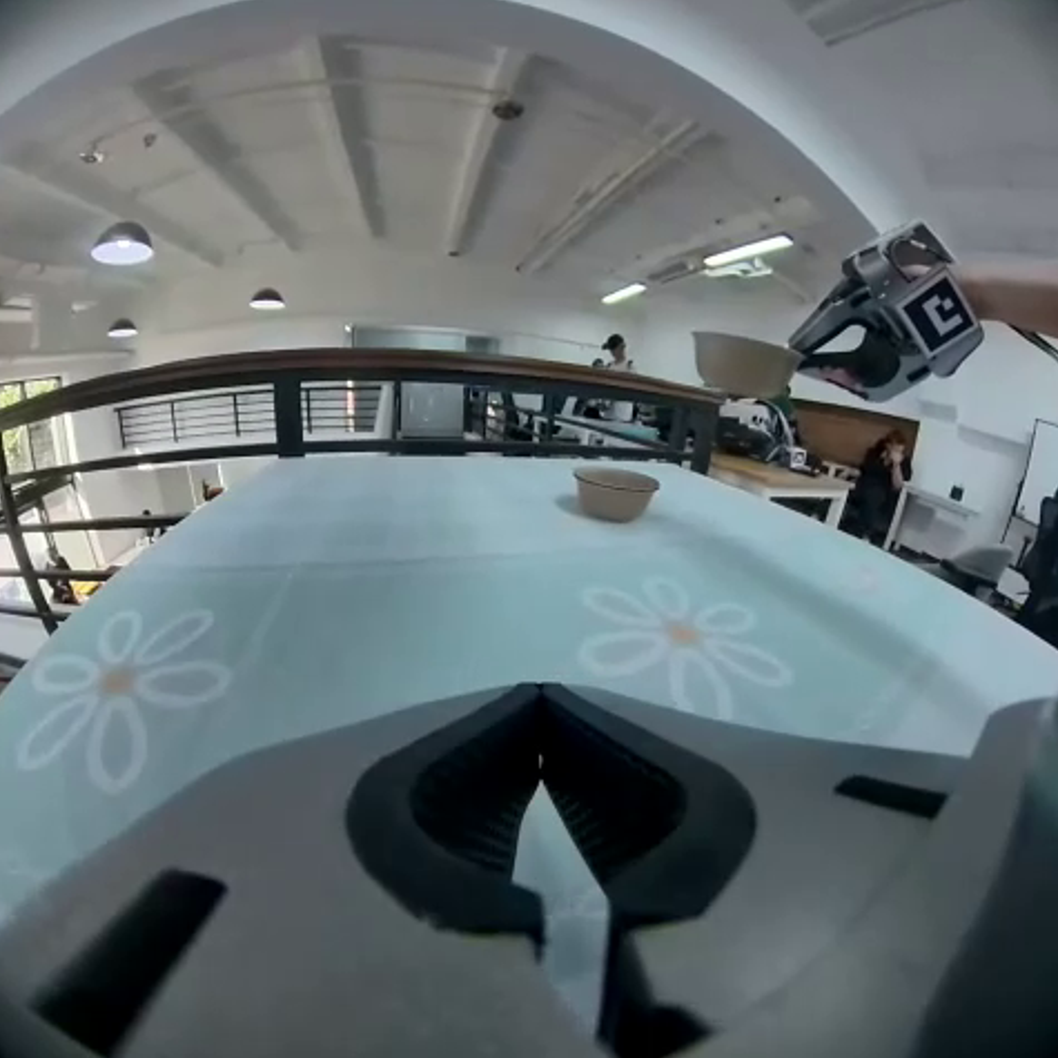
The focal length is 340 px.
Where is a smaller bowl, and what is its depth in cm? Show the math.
Position in the image: (615, 491)
Opposite edges: (574, 484), (648, 502)
Size in pixels = sqrt((648 - 574)^2 + (502 - 484)^2) = 76 px
Physical size ≈ 9.7 cm
Distance = focal length * physical size / size in pixels = 340 * 9.7 / 76 = 43.4 cm
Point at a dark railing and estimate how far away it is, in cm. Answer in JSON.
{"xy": [379, 377], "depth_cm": 73.3}
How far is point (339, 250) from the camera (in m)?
4.02
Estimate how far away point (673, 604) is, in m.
0.26
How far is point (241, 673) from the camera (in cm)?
14.6
